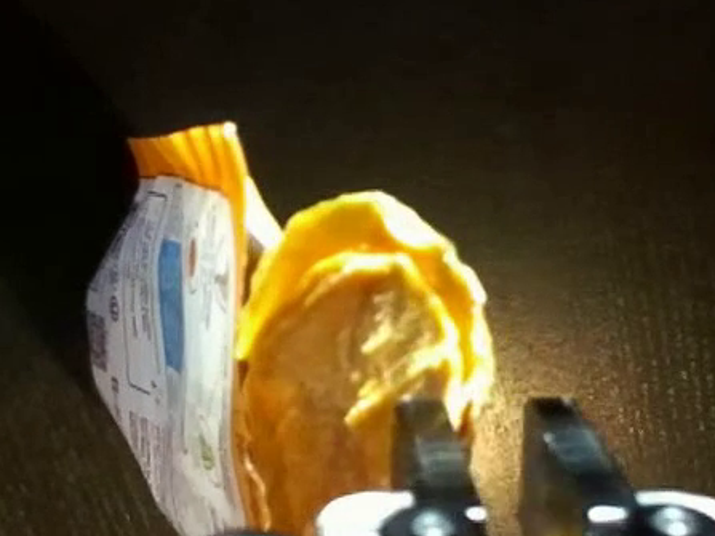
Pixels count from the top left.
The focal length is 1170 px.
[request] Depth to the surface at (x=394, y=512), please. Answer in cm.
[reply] 14.3 centimeters
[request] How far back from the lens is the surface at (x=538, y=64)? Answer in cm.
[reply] 40.3 centimeters
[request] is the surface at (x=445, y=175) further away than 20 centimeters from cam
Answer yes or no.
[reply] yes
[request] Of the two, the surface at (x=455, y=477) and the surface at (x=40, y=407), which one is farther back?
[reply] the surface at (x=40, y=407)
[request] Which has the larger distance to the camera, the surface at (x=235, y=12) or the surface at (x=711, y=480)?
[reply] the surface at (x=711, y=480)
